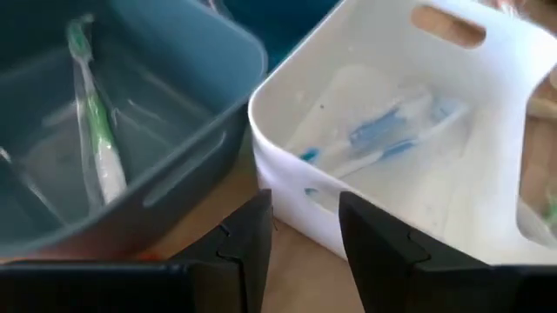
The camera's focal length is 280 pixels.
1. In gripper terms, how much left/right and up/down until the tool tip points at the teal bin @ (178, 65)?
Left 0.083 m / up 0.049 m.
2. Please estimate how far the green toothbrush @ (110, 176) lies ahead of the gripper tips along its pointing axis.
0.056 m.
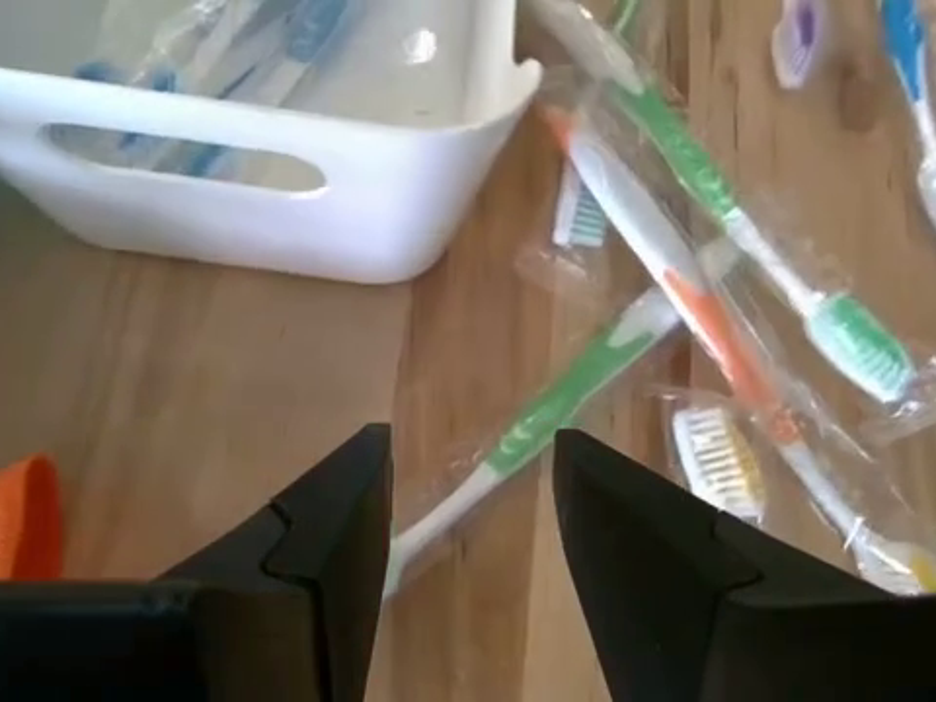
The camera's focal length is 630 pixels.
3. In gripper terms, how much left/right and up/down until the tool tip points at the green toothbrush @ (853, 340)?
Right 0.105 m / up 0.003 m.
4. Please estimate how far the green toothbrush @ (853, 340) lies ahead of the gripper tips along its pointing axis.
0.061 m.
